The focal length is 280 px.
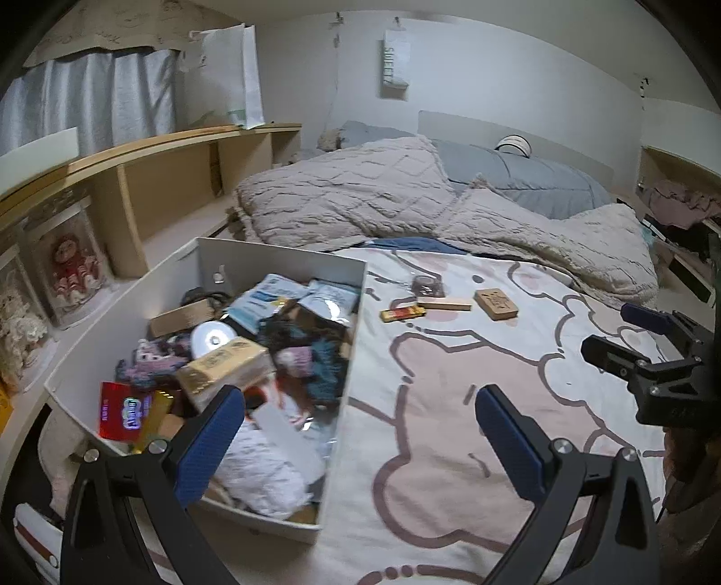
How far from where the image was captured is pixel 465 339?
0.40m

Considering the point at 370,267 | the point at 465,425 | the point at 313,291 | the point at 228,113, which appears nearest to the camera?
the point at 465,425

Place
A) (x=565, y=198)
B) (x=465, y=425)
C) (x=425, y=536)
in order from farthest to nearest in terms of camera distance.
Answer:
(x=565, y=198) → (x=465, y=425) → (x=425, y=536)

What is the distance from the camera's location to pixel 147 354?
20.6cm

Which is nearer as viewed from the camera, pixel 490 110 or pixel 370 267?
pixel 370 267

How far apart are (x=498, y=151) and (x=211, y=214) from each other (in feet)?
3.55

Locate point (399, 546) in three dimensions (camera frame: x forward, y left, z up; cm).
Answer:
(16.9, -3.5, -20.0)

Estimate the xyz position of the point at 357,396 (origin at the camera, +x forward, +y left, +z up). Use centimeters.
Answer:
(31.5, 0.0, -10.1)

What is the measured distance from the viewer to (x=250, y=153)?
35.62 inches

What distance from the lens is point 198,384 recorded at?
178 mm

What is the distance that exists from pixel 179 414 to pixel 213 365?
6.4cm

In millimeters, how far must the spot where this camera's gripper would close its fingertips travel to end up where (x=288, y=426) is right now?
83

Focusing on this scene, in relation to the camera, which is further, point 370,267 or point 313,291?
point 370,267

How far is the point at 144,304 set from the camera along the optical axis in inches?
10.40

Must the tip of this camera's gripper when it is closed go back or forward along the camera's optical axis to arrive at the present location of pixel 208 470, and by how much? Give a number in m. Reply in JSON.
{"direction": "back", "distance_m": 0.059}

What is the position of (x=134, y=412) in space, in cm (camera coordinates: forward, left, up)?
(17.9, 20.2, -9.4)

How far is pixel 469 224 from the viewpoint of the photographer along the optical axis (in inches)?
25.66

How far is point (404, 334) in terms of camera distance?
41.0 cm

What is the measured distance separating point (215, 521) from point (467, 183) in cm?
107.6

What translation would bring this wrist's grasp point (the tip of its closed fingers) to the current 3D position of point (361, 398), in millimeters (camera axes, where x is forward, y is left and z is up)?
(180, -5, -68)

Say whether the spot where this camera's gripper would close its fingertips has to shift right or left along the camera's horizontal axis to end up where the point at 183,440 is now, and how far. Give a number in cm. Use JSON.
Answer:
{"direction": "left", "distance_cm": 5.5}

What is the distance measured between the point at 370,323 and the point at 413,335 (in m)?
0.07

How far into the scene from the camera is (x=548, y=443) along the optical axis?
6.3 centimetres

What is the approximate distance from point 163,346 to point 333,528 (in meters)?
0.25

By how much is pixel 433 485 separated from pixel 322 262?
0.29 metres

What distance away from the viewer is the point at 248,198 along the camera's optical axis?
62.9cm

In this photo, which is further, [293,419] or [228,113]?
[228,113]
